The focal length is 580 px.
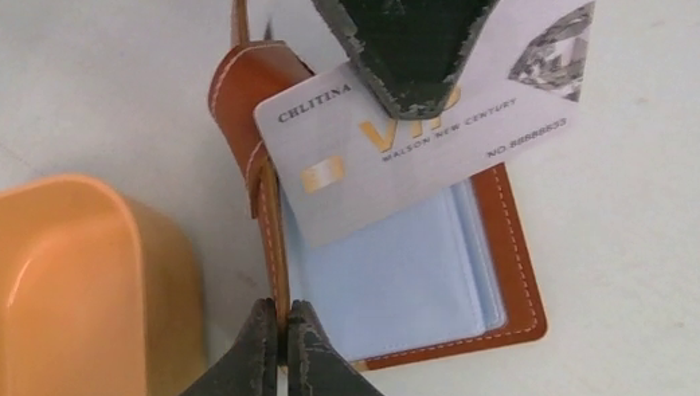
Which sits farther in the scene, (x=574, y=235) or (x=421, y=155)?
(x=574, y=235)

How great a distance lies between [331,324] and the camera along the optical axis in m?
0.190

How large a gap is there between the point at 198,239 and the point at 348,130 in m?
0.108

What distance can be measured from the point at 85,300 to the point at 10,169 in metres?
0.087

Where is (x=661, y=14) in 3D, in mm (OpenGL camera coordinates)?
(99, 59, -200)

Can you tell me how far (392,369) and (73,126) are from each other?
0.184m

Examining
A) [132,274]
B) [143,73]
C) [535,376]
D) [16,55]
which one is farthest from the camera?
[16,55]

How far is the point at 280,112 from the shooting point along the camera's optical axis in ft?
0.433

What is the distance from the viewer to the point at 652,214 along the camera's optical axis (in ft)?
0.604

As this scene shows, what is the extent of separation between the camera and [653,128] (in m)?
0.191

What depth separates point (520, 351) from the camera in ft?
0.600

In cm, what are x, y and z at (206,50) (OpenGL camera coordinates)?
(-6.3, 6.4, -25.0)

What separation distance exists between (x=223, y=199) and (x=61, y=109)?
10.5 centimetres

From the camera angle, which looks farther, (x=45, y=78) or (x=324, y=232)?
(x=45, y=78)

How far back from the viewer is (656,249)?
0.181 meters

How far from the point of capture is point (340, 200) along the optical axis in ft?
0.510

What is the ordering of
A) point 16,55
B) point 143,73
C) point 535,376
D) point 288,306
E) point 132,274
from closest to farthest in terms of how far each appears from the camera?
point 288,306
point 535,376
point 132,274
point 143,73
point 16,55

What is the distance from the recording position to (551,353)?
0.592 ft

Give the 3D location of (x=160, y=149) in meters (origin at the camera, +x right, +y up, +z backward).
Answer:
(-0.082, 0.021, -0.243)

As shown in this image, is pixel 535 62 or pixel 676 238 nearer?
pixel 535 62

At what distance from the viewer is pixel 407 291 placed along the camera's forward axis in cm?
18.7

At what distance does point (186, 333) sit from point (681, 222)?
0.527ft
